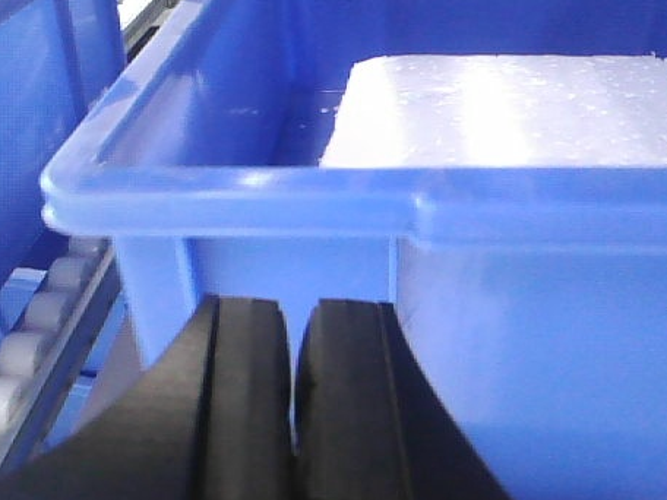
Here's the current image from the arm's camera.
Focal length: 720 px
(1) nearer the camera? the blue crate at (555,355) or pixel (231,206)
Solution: Pixel (231,206) is the nearer one.
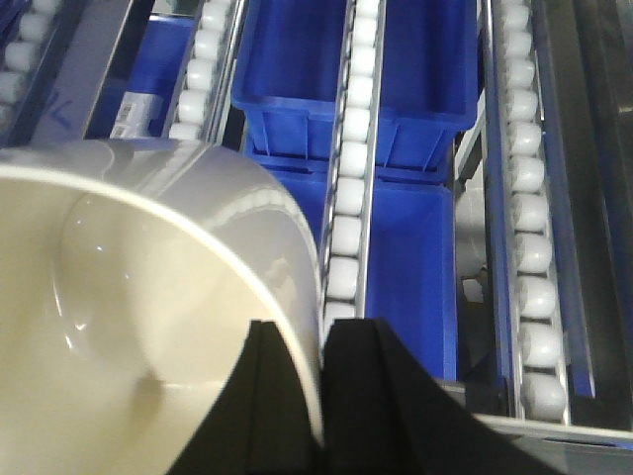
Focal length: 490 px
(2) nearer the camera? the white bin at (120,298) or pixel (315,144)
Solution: The white bin at (120,298) is the nearer one.
